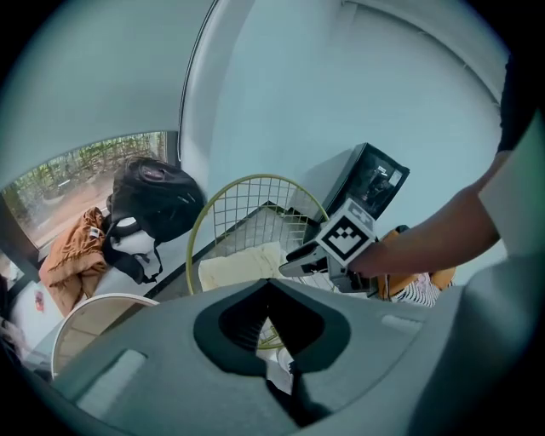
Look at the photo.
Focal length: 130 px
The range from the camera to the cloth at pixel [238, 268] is 34.0 cm.
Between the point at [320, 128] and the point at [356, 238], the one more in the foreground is the point at [356, 238].
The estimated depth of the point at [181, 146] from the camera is 51.9 cm.
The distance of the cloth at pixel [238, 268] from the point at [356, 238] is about 30.1 cm.
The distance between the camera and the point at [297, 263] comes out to 24.0 cm.
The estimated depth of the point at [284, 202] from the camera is 150.6 cm.
